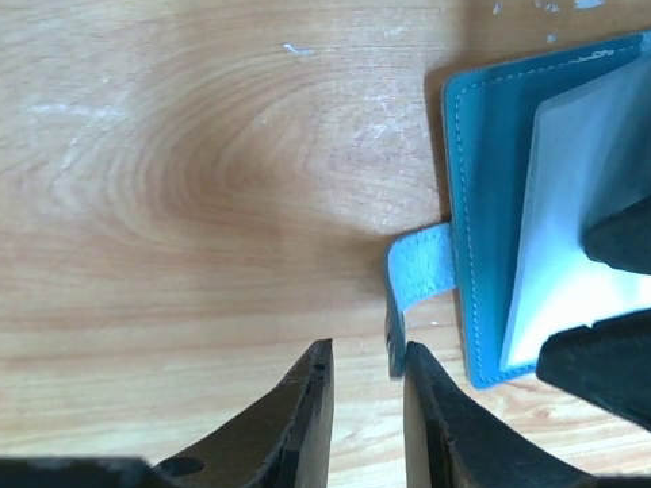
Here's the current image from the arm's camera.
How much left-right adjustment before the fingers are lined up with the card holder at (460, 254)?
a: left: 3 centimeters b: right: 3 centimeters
b: right: 3 centimeters
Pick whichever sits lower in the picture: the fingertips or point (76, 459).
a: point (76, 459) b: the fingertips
a: point (76, 459)
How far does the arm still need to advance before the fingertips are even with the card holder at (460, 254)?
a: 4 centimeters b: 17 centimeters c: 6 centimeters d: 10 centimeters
a: 4 centimeters
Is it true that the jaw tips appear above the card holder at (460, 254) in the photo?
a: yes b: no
b: no
